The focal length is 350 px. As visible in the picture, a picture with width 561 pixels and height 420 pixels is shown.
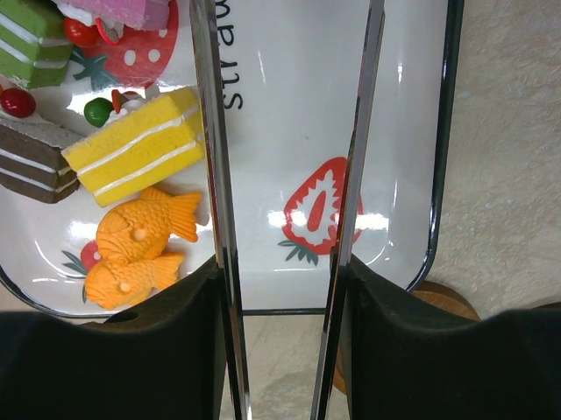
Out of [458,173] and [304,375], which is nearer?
[458,173]

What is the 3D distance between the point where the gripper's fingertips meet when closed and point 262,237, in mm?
57

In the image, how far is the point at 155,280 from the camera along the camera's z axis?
0.681ft

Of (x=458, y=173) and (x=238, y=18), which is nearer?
(x=238, y=18)

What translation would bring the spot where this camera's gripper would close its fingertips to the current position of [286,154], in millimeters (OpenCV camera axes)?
(1, -48, 34)

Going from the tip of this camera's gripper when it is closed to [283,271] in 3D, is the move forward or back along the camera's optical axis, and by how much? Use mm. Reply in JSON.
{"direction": "forward", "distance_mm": 65}

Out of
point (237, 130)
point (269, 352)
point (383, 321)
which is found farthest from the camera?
point (269, 352)

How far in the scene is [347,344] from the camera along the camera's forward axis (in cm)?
10.5

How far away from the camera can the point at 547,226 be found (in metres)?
0.195

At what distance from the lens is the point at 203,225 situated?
203 millimetres

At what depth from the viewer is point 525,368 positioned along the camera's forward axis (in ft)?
0.106

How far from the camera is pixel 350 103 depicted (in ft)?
0.559

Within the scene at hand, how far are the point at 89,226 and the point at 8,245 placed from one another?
52 millimetres

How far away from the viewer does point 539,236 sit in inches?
7.81

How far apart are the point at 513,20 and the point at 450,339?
0.172m

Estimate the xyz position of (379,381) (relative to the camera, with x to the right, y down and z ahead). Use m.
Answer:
(0.019, 0.035, 0.071)

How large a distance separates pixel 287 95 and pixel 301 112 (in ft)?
0.035

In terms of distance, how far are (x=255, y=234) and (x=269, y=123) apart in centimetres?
6.6

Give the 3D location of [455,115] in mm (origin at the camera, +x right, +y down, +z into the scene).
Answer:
(86, -50, 173)

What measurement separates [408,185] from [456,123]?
0.038 metres

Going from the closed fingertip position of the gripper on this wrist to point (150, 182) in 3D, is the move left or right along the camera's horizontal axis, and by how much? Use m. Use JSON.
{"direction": "left", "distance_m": 0.065}

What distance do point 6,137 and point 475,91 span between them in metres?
0.227

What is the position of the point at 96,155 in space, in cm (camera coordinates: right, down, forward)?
(-9.0, -2.8, 16.1)

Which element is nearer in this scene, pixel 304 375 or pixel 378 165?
pixel 378 165

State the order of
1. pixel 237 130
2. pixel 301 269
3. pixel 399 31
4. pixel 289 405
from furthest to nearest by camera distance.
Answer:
pixel 289 405, pixel 301 269, pixel 237 130, pixel 399 31

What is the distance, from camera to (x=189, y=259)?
214 mm

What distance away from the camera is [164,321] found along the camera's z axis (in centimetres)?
6.8
